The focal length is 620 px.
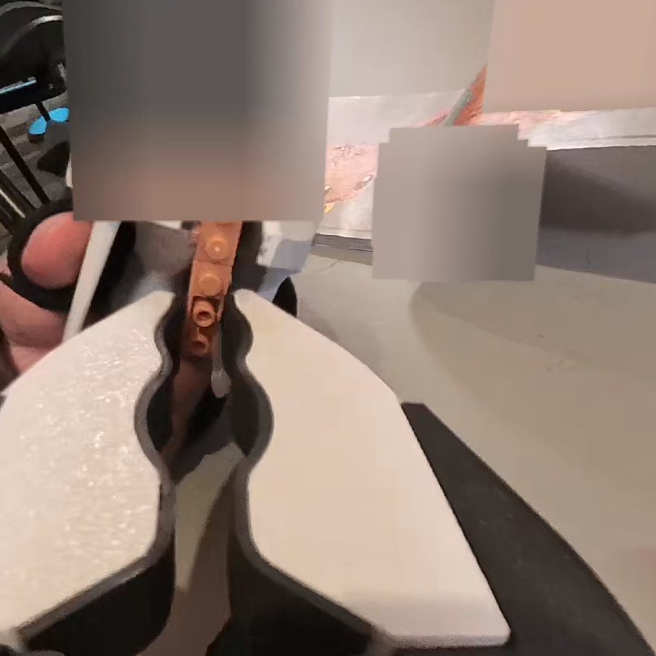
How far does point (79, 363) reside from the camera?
96 millimetres

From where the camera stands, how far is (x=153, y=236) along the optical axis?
0.146 metres

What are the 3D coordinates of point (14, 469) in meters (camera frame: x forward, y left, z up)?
(0.075, 0.042, -0.019)

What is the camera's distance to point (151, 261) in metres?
0.148

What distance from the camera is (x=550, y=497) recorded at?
0.212m

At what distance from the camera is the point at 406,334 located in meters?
0.269

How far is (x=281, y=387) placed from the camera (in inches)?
3.88

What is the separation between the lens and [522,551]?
0.079m

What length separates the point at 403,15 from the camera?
18.67 inches

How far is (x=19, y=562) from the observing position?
0.208ft
